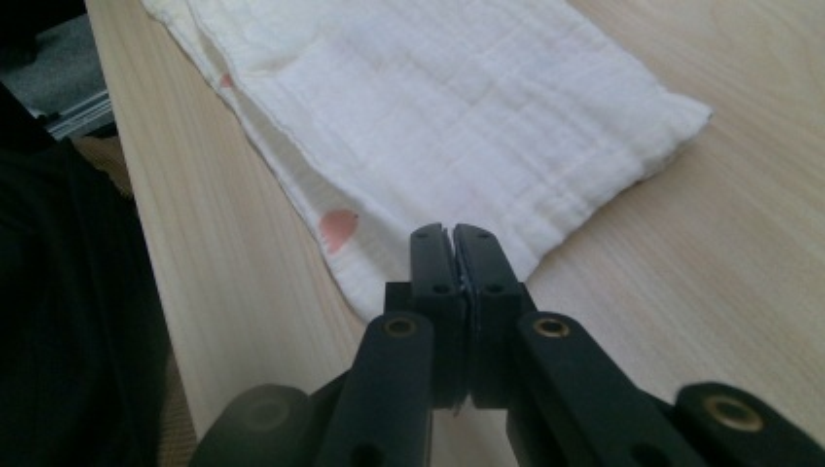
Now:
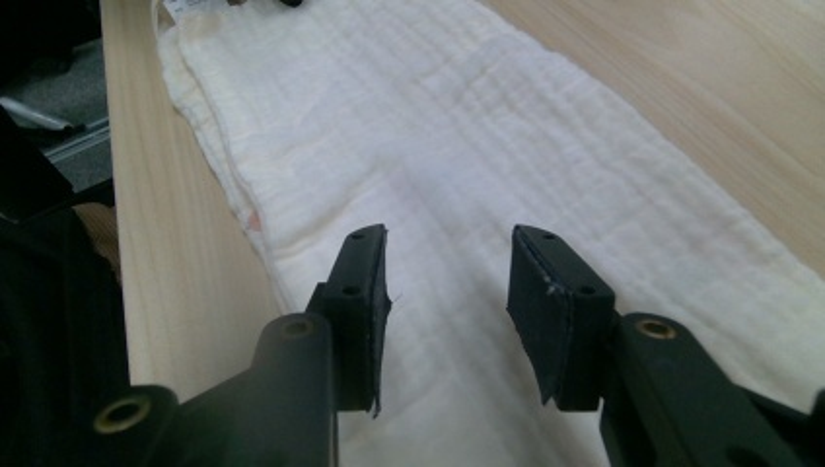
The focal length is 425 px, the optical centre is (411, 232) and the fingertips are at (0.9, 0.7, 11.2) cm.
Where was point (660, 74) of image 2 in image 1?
out of view
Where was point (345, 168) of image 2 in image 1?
[294, 34]
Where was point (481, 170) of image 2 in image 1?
[398, 22]
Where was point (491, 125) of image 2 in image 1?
out of view
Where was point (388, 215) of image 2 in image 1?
[329, 63]
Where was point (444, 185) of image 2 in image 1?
[370, 34]
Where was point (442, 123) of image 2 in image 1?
out of view
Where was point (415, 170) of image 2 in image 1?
[348, 27]
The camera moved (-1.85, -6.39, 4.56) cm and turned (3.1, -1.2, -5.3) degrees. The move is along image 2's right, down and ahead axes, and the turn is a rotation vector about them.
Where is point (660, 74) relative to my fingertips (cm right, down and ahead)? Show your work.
Match in image 1: out of view, so can't triangulate
Depth by eye ≈ 16.8 cm
Right of the camera ≈ 10.0 cm
Down from the camera ≈ -6.3 cm
From the fingertips = (right, down, depth) - fingertips = (10.0, -6.3, 16.8) - (0.9, 0.7, 11.2) = (9.1, -7.0, 5.6) cm
Between the fingers? no
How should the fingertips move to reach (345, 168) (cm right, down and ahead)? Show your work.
Match in image 1: (294, 34)
Lens distortion: small
With the camera's turn undone = (294, 34) rotated by (-3.1, 1.2, 5.3) degrees = (323, 53)
Parallax in y = 53 - 168 = -115 px
Pixels from centre = 53 - 232 = -179 px
Depth = (focal length × move down - pixels from centre × move ahead) / parallax = (425 × (-6.39) - (-179) × 4.56) / (-115) = (-2715.75 - (-816.24)) / (-115) = -1899.51 / (-115) = 16.5 cm
Right of the camera = (x - centre x) × depth / focal length = (345 - 411) × 16.5 / 425 = -2.6 cm
Down from the camera = (y - centre y) × depth / focal length = (168 - 232) × 16.5 / 425 = -2.5 cm
From the fingertips = (right, down, depth) - fingertips = (-2.6, -2.5, 16.5) - (0.9, 0.7, 11.2) = (-3.5, -3.2, 5.3) cm
Between the fingers? no
